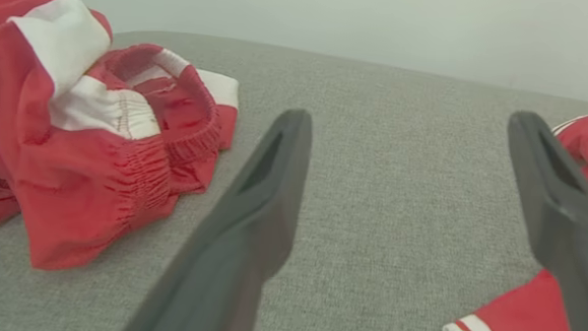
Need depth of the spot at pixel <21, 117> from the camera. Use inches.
8.3 in

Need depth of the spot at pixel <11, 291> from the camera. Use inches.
9.8 in

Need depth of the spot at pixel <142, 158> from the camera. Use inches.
9.2 in

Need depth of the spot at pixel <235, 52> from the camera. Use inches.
18.4 in

